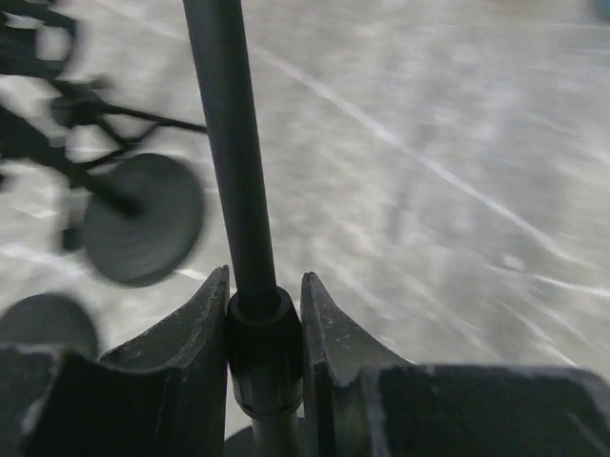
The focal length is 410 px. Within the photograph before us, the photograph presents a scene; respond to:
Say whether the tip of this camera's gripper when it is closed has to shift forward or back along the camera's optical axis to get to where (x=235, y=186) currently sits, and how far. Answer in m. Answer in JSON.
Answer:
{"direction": "back", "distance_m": 0.052}

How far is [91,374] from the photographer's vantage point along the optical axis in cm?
4.0

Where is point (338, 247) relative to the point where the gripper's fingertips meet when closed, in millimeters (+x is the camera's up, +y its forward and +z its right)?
(5, 151, 36)

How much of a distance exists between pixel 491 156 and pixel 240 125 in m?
0.262

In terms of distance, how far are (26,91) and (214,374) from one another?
45.5 cm

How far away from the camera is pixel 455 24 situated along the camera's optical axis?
348 millimetres

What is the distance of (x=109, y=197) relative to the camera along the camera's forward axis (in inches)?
11.31

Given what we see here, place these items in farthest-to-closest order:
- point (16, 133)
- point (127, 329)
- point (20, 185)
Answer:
point (20, 185) → point (127, 329) → point (16, 133)

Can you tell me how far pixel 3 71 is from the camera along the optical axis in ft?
0.593

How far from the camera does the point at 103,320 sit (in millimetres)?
310

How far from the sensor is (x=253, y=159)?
0.095m

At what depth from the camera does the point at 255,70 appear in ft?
1.210

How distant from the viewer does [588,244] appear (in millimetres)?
271

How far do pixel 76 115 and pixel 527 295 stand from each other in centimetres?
33.1

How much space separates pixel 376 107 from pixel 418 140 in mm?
46

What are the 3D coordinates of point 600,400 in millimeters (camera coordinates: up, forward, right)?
(-14, 33, 23)

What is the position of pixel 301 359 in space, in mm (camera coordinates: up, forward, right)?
(-38, 119, -1)

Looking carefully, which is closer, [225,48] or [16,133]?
[225,48]

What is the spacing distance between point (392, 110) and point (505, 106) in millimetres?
84

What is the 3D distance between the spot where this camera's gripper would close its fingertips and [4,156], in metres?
0.162

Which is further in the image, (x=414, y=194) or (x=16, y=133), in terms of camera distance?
(x=414, y=194)

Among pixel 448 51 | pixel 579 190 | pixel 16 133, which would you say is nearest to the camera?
pixel 16 133

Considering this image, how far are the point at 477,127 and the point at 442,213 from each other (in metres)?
0.075

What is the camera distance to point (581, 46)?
32.1cm

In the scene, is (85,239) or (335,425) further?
(85,239)

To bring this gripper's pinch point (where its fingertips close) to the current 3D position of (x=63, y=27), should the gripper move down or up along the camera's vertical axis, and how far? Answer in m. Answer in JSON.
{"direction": "up", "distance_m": 0.106}

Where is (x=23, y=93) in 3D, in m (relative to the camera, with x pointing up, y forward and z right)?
(0.140, 0.413, -0.292)
